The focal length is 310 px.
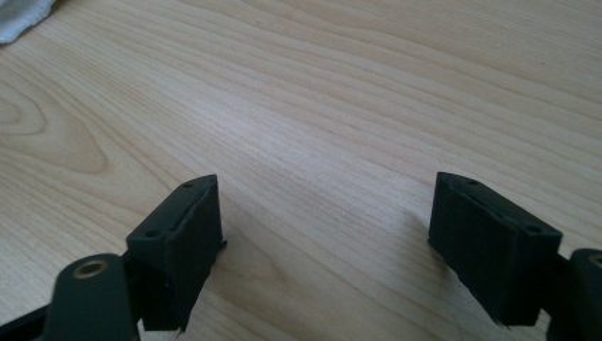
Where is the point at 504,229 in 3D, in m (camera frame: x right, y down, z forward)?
(0.042, 0.012, 0.063)

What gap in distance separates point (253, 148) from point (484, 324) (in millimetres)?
98

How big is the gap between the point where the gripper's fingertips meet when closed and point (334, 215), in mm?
10

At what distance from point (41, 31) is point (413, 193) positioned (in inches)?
7.83

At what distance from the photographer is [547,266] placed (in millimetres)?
61

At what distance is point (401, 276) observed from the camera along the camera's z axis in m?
0.099

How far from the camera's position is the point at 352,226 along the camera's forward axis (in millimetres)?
107

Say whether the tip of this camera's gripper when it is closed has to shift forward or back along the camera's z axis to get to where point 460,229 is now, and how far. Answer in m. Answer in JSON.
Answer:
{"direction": "back", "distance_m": 0.036}

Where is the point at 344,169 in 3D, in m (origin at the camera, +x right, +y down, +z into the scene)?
(0.017, 0.000, 0.119)

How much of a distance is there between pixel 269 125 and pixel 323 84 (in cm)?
3.3

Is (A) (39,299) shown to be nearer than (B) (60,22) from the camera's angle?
Yes

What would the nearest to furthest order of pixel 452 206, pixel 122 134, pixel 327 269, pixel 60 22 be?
pixel 452 206 < pixel 327 269 < pixel 122 134 < pixel 60 22

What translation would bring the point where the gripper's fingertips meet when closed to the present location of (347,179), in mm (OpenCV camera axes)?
(9, -3, 4)

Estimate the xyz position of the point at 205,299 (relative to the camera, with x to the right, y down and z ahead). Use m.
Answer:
(-0.030, 0.040, 0.096)

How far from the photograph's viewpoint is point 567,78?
14.3 cm

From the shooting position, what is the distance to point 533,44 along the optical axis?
0.508ft

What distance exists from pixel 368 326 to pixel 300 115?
0.083 m

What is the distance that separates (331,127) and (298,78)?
3.1cm

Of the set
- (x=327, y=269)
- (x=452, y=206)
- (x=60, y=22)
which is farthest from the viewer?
(x=60, y=22)

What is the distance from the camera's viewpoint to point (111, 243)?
0.104 m

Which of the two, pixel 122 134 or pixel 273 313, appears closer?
pixel 273 313

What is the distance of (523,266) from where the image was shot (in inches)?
2.40

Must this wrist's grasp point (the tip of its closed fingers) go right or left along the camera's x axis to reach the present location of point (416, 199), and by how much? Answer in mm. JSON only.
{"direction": "right", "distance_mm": 34}

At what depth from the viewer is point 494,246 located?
65 mm

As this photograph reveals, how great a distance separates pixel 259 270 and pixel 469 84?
0.123 m

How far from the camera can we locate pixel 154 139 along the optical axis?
0.125 metres

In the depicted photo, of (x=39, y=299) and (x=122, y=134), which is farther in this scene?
(x=122, y=134)
